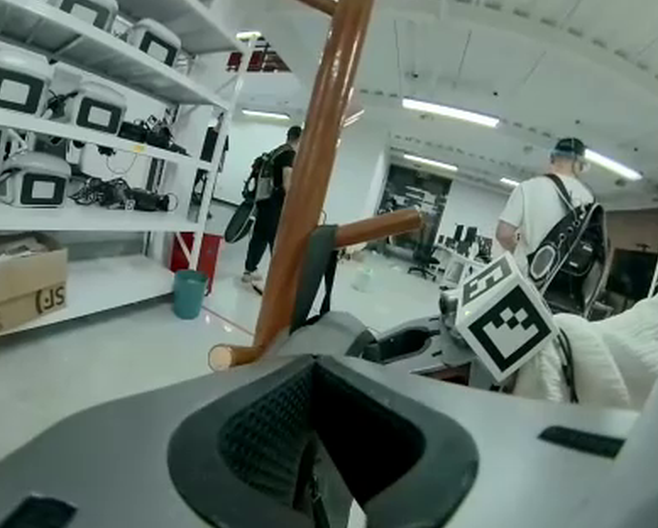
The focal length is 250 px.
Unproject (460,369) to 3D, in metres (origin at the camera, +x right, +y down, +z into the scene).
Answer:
(0.116, 0.094, 0.208)

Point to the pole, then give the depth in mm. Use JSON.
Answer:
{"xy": [334, 126], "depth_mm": 177}

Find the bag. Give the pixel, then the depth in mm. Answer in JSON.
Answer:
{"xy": [313, 271], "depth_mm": 190}

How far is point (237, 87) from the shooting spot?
1.349 meters

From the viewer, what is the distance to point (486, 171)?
4411mm

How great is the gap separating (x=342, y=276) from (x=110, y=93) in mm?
3242

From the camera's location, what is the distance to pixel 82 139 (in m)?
0.711

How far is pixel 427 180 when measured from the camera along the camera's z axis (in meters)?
4.815

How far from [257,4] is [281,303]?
9.605ft

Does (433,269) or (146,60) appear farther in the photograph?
(433,269)

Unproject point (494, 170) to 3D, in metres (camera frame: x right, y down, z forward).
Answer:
(3.282, -1.757, 4.368)

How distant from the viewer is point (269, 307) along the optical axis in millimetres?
203

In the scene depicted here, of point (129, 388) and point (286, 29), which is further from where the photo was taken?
point (286, 29)

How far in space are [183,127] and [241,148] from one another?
352.7cm

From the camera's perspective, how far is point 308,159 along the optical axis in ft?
0.593

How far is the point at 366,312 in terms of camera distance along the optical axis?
102.99 inches

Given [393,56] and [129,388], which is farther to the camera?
[393,56]

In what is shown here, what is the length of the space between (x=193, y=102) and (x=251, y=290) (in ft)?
5.435

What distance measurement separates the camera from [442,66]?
2292 mm
